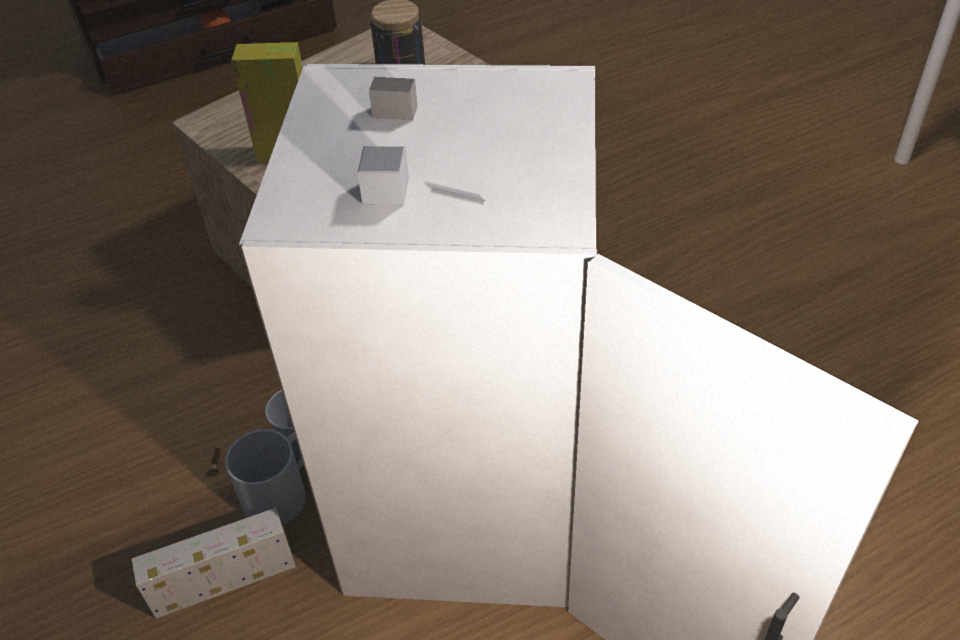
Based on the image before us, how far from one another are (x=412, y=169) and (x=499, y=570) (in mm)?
556

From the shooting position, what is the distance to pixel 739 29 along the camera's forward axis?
2.233m

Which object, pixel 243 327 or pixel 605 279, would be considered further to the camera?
pixel 243 327

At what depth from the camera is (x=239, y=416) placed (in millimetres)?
1516

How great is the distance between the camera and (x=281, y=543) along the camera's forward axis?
1282 millimetres

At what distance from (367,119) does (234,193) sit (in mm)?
613

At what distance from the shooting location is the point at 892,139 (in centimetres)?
193.1

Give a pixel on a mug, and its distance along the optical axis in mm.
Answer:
(263, 464), 1412 mm

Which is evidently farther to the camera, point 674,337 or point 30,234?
point 30,234

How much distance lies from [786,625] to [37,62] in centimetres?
206.1

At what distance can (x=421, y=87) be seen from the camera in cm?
100.3

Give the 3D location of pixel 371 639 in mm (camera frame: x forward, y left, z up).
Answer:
(1257, 140, -411)

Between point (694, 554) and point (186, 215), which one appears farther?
point (186, 215)

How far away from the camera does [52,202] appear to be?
1897 mm

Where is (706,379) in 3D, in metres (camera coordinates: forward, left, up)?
(0.801, -0.186, -0.049)

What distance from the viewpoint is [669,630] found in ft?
3.630

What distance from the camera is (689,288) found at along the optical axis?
1.669 metres

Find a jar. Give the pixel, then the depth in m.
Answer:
(397, 33), 1.528 m

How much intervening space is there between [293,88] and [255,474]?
1.834 ft
